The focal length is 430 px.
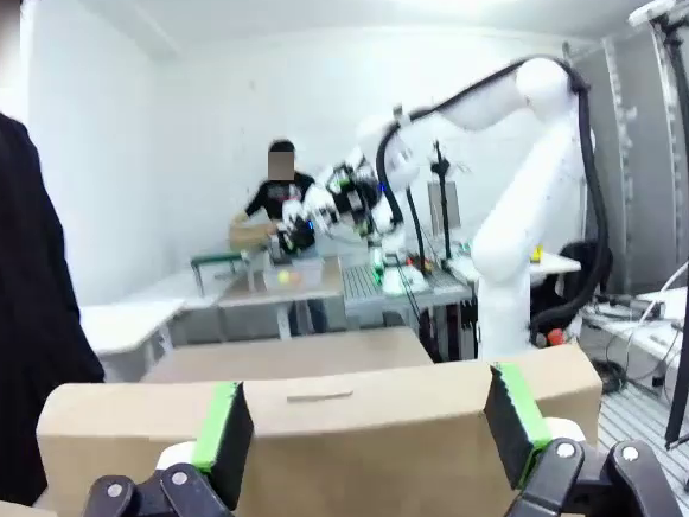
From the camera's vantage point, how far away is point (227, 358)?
34.89 inches

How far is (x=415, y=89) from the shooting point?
305.2cm

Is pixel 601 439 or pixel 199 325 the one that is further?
pixel 199 325

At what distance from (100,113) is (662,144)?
10.971ft

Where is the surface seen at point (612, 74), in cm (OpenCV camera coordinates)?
(180.7, -126.3, 232.8)

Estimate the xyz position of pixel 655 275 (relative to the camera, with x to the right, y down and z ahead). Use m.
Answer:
(1.966, 0.092, 2.225)

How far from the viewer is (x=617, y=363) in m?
0.86

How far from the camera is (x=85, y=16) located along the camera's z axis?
185.5 cm

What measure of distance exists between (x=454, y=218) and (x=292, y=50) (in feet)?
5.73

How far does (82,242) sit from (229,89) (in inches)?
62.50

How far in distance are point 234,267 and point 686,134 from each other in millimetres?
2006

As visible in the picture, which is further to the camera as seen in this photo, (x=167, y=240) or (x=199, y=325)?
(x=167, y=240)

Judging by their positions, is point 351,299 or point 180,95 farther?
point 180,95

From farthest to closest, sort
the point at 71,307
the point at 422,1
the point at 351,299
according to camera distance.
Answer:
the point at 422,1, the point at 351,299, the point at 71,307

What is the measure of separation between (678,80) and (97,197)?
8.506 feet

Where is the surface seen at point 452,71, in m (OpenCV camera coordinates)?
(0.829, -1.444, 3.040)

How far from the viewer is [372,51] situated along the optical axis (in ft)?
9.81

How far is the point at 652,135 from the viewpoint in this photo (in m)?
2.08

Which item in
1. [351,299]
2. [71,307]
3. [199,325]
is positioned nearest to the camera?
[71,307]

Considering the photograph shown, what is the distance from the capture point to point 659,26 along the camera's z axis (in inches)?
15.15

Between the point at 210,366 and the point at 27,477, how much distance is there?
1.507ft

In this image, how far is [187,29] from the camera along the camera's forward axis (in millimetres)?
2513

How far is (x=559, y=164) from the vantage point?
695mm
